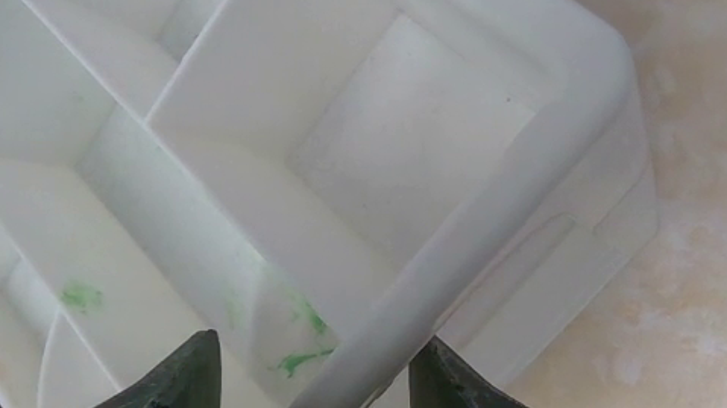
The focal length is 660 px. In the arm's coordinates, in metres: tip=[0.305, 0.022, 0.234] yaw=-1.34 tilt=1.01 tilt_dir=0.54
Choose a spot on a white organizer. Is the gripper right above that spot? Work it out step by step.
White organizer: pixel (264, 67)
Spot straight below the gripper: (507, 320)
Gap right in the picture ≈ -0.038 m
Gap up in the picture ≈ 0.083 m
Picture right, in the arm's axes = (cos(yaw), sin(yaw)) = (cos(-1.34), sin(-1.34)) = (0.229, -0.973)
Picture up, in the arm's axes = (-sin(yaw), cos(yaw)) = (0.973, 0.229)
Move = gap right · picture right + gap up · picture up = -0.038 · (0.229, -0.973) + 0.083 · (0.973, 0.229) = (0.072, 0.056) m
Goal = tip + move = (0.305, 0.022) + (0.072, 0.056) = (0.377, 0.078) m
Length of the move = √(0.072² + 0.056²) = 0.091 m
Lined up (within 0.02 m)? 0.091 ≥ 0.02, so no
